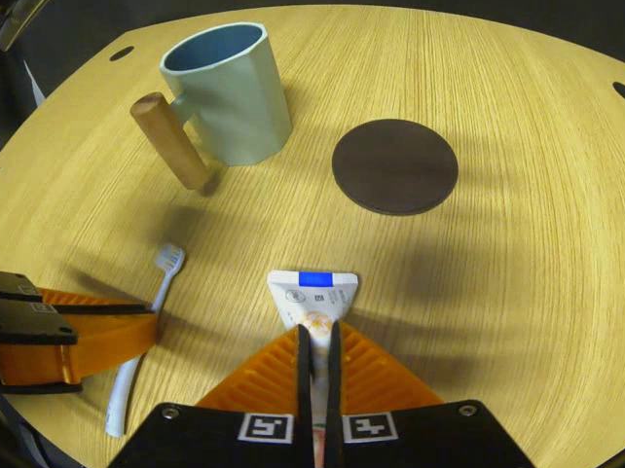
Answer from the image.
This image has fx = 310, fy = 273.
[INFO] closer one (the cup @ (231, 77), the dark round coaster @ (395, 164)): The cup.
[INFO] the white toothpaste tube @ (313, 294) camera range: 15.4 centimetres.
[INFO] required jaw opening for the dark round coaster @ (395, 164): 8.8 centimetres.
